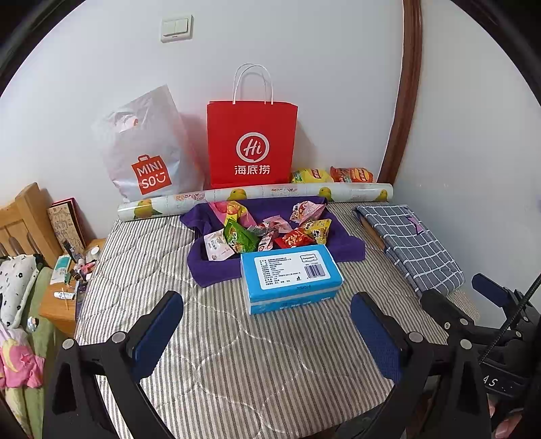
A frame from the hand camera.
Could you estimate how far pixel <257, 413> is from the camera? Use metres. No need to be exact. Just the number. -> 0.20
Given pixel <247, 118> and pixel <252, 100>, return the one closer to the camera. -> pixel <247, 118>
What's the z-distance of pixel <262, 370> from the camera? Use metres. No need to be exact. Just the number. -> 0.25
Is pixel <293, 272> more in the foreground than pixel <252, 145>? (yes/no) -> Yes.
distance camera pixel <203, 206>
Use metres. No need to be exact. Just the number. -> 0.50
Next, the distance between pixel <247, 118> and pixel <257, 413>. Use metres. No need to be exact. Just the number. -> 0.58
